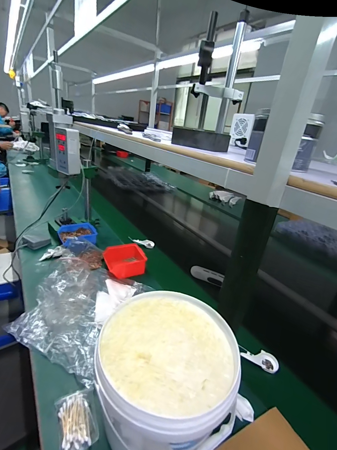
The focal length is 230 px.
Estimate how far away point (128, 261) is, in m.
0.808
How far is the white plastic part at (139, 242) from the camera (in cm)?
102.7
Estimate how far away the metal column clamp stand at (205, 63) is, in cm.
65.0
